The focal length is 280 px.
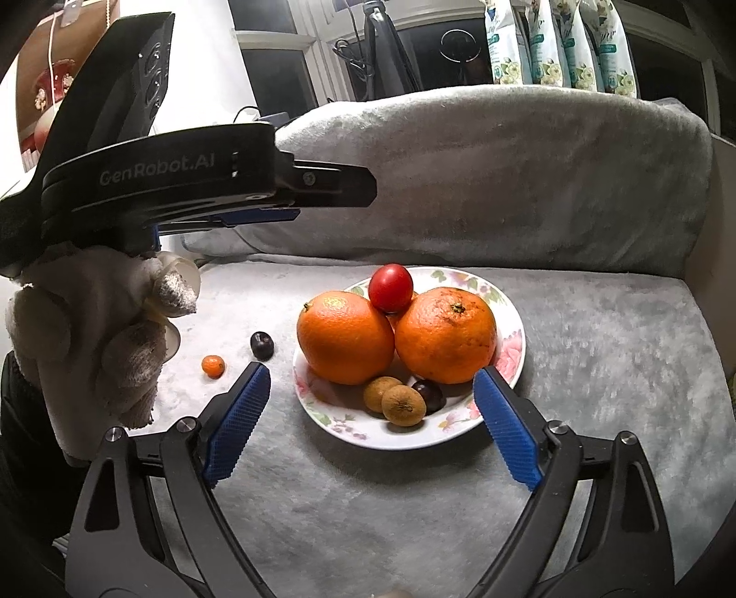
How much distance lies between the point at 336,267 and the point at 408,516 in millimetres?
315

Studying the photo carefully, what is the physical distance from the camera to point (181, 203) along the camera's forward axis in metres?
0.063

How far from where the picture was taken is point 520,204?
251mm

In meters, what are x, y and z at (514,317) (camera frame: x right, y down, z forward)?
(0.109, 0.021, 0.195)

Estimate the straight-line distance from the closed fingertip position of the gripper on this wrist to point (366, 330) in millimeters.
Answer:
57

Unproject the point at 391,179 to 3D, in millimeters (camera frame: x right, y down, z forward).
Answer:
(23, -118, 285)

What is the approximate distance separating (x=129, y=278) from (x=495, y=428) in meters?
0.155

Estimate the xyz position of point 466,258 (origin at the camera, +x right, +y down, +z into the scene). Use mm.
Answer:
(112, -37, 315)

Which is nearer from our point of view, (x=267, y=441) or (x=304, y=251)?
(x=267, y=441)

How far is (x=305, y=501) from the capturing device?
5.68 inches

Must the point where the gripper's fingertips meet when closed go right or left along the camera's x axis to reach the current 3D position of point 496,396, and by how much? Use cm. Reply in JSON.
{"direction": "right", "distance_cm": 4.7}

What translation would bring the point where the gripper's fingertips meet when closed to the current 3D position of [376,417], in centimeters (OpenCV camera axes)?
(0.3, 5.0, 5.1)

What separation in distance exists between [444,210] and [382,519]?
0.283m

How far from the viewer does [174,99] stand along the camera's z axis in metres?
0.402

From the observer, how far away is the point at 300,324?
0.194 meters

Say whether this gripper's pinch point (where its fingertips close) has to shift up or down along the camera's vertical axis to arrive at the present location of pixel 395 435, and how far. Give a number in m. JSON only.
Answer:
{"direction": "down", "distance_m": 0.051}

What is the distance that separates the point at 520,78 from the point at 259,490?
1.812 feet

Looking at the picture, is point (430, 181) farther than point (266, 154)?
Yes

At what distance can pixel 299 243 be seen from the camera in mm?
417

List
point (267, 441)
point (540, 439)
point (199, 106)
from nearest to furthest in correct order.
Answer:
point (540, 439) → point (267, 441) → point (199, 106)

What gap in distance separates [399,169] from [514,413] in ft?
0.848

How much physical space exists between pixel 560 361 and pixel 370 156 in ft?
0.865

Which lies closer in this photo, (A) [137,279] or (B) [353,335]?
(A) [137,279]

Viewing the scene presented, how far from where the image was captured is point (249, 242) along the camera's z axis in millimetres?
469

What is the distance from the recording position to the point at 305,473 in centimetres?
16.3

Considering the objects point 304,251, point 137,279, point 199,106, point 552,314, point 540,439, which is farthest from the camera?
point 199,106

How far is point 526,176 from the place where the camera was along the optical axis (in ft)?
0.759
